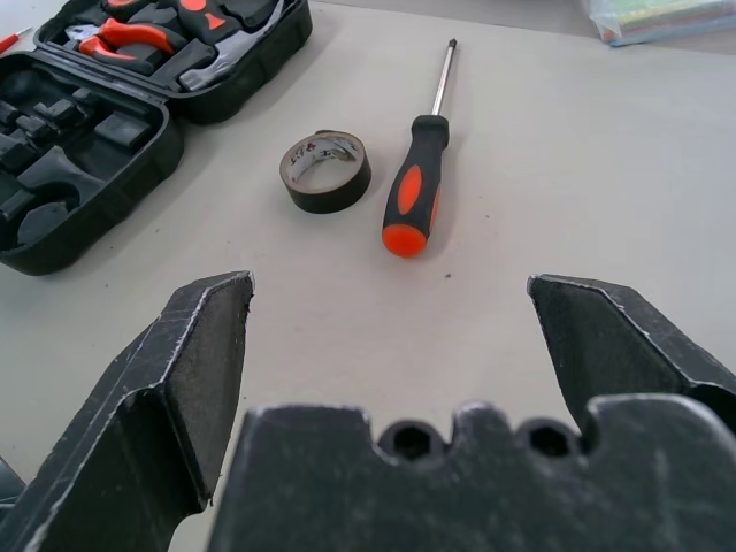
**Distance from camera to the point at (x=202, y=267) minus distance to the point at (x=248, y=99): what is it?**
Approximately -75 mm.

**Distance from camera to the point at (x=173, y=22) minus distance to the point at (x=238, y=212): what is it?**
Approximately 91 mm.

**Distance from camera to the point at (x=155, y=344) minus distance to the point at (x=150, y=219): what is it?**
Approximately -219 mm.

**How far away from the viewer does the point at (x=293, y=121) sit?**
Somewhere near 306 mm.

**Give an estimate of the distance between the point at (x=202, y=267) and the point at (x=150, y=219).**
Looks like 60 mm.

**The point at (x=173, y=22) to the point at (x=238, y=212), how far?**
That's roughly 204 mm.

